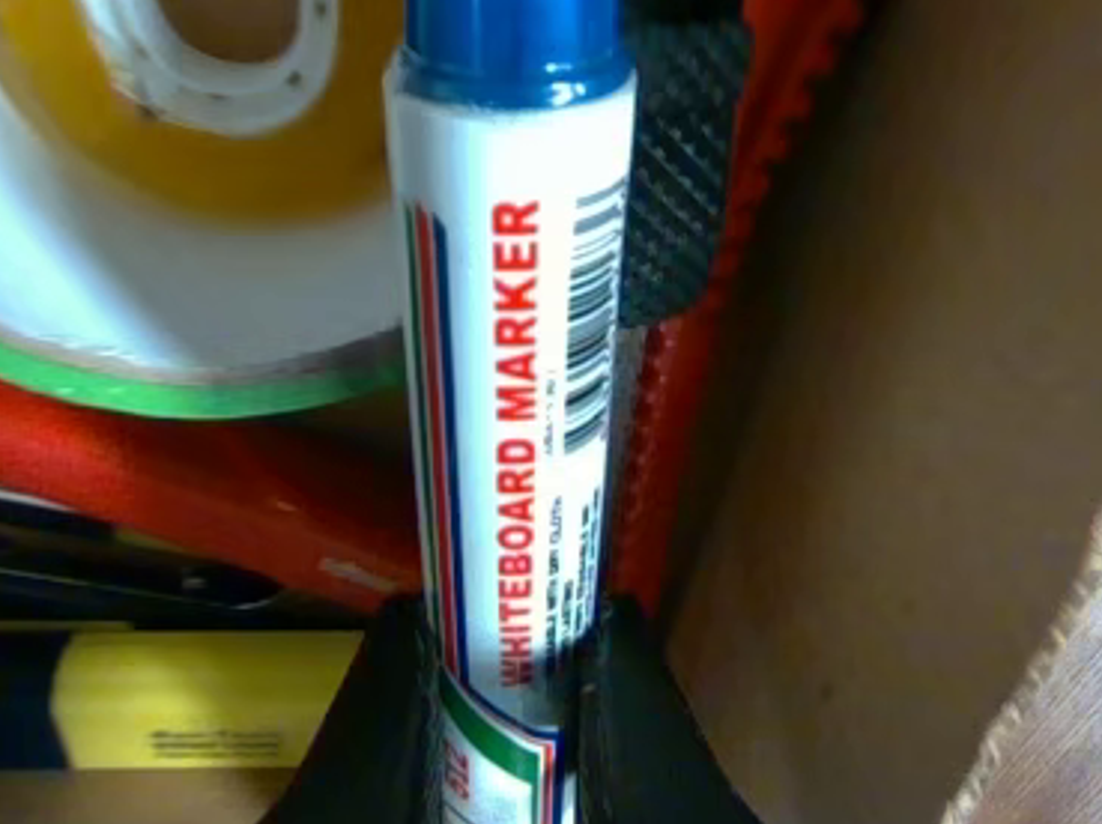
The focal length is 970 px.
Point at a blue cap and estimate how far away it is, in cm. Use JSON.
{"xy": [512, 7], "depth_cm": 5.5}
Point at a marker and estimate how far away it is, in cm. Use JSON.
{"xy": [512, 76], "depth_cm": 5.6}
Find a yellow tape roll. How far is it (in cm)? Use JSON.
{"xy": [300, 171], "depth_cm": 12.2}
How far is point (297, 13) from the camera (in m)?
0.122
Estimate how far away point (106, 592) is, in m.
0.153
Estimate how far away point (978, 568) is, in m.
0.065
